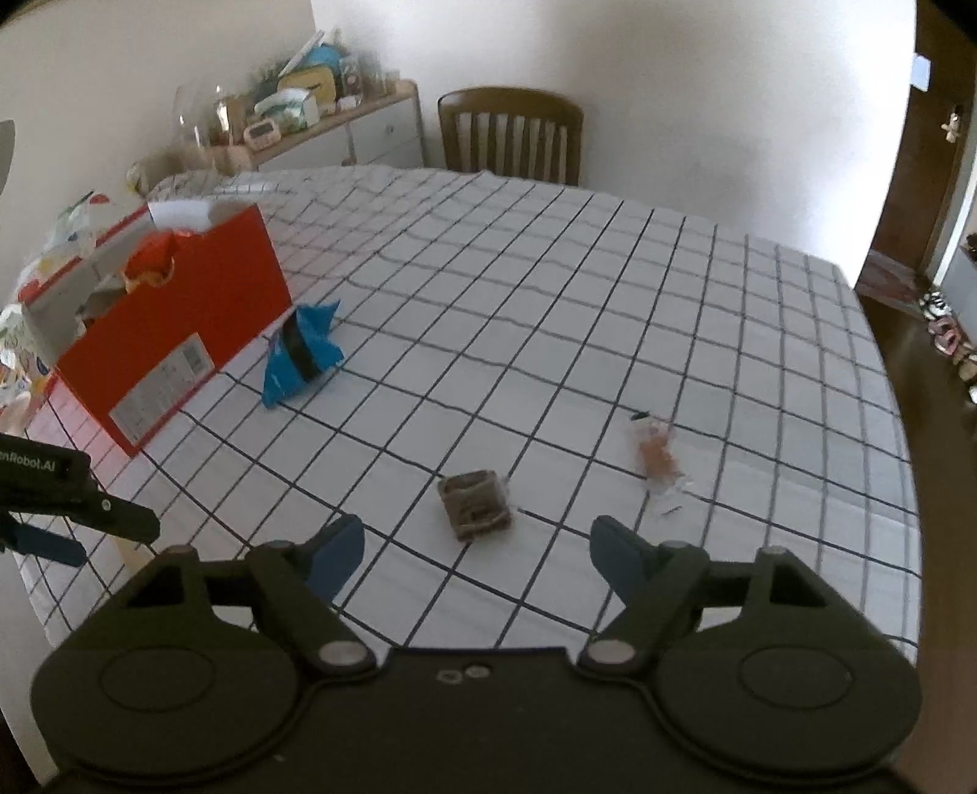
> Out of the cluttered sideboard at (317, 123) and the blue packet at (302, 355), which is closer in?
I'd say the blue packet.
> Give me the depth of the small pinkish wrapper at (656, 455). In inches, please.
About 9.5 in.
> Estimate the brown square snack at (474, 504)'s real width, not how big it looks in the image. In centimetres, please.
Probably around 3.1 cm.
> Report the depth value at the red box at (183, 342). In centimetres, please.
I'd estimate 29.6 cm.
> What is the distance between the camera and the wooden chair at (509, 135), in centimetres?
I'd say 104.0 cm.
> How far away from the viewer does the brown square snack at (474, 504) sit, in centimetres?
The brown square snack at (474, 504) sits about 21.4 cm away.
